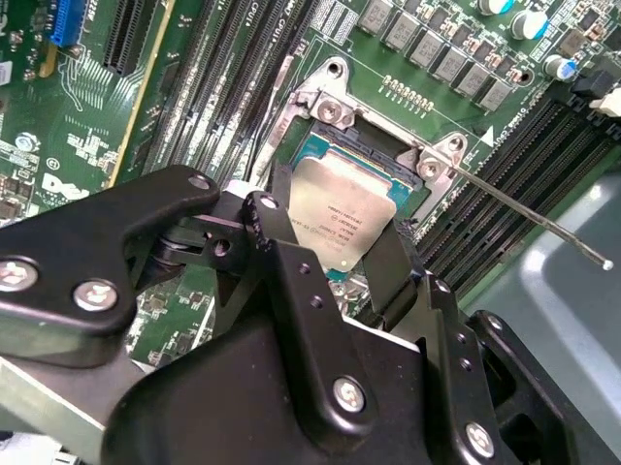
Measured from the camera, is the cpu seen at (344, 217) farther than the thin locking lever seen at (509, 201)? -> yes
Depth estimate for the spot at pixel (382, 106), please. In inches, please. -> Estimated at 5.7 in.
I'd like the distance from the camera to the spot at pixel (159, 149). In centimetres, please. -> That's 15.0 cm.
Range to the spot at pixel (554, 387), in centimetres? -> 9.5 cm or so.
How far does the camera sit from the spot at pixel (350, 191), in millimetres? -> 142 mm, roughly.
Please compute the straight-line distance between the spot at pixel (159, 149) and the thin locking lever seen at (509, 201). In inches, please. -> About 5.0 in, straight-line.
